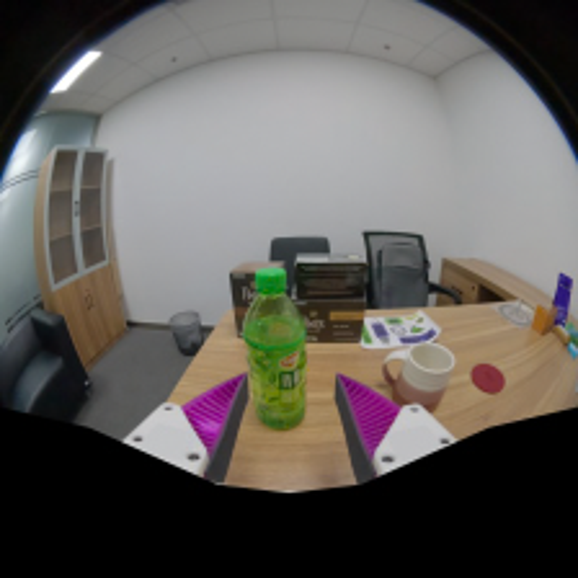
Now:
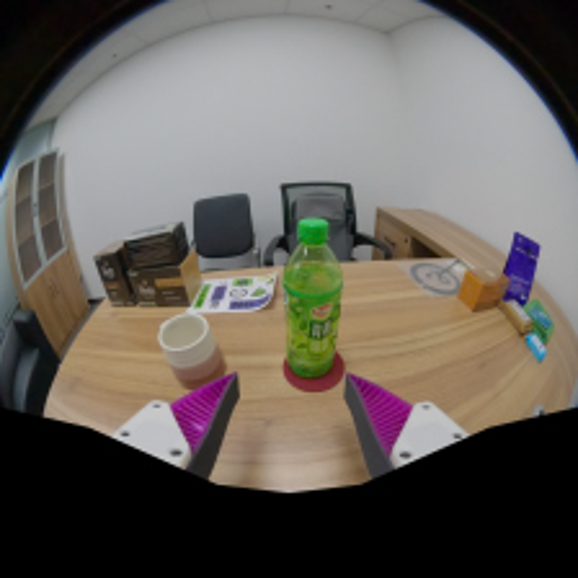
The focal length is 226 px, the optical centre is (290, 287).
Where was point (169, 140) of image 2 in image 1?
[245, 173]
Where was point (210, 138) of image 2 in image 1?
[289, 177]
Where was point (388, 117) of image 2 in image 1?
[446, 169]
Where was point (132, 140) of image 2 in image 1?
[203, 165]
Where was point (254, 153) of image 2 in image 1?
[332, 198]
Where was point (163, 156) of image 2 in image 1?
[239, 188]
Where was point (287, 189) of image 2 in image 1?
[369, 237]
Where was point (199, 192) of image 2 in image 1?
[276, 231]
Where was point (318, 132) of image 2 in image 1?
[391, 183]
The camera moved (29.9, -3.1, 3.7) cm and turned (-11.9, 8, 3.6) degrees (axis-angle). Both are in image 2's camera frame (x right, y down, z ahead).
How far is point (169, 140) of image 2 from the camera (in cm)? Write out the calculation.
Match in image 1: (245, 173)
Lens distortion: too large to triangulate
Depth by eye ≈ 119.1 cm
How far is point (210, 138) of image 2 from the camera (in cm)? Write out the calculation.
Match in image 1: (289, 177)
Lens distortion: too large to triangulate
Depth by eye ≈ 123.5 cm
